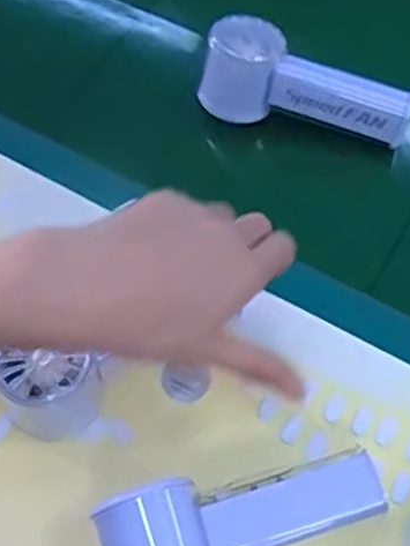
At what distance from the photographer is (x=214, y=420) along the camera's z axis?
0.431 metres

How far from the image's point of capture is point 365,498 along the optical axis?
382 millimetres

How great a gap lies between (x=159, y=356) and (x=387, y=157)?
0.281 m

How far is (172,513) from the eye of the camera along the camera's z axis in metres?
0.361

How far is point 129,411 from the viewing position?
16.99 inches

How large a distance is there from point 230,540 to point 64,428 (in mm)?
120

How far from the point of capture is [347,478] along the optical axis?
38.5cm

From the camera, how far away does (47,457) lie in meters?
0.422

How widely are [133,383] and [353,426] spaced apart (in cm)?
13.3

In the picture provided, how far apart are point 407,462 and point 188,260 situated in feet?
0.627

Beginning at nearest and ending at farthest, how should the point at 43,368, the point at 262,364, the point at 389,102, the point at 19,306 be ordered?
the point at 19,306 < the point at 262,364 < the point at 43,368 < the point at 389,102

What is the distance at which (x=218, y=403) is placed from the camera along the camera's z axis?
1.424ft

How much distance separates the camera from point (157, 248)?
0.318m

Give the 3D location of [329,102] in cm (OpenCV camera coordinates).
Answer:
(9.0, -12.3, 51.0)

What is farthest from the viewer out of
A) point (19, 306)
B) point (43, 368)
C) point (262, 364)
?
point (43, 368)

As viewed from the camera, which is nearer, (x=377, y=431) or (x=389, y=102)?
(x=377, y=431)

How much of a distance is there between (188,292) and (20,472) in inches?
7.00

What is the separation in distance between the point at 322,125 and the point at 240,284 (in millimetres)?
231

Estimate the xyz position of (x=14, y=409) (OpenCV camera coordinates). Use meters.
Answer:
(-0.115, 0.082, 0.431)

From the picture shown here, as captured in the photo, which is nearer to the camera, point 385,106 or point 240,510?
point 240,510

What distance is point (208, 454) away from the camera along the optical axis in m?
0.425

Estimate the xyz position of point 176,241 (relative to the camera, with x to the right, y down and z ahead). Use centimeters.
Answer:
(-1.3, -1.4, 32.4)
